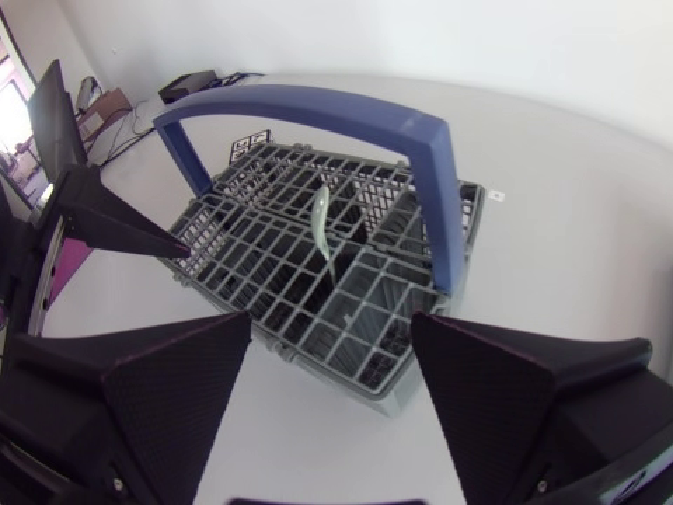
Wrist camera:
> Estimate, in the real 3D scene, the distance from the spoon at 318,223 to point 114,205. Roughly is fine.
About 12 cm
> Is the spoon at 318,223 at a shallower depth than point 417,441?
Yep
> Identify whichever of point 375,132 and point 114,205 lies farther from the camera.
Point 114,205
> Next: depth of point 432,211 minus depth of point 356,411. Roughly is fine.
About -12 cm
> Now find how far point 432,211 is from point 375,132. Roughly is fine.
About 4 cm
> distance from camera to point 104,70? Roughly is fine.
About 148 cm
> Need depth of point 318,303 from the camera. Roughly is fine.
About 18 cm
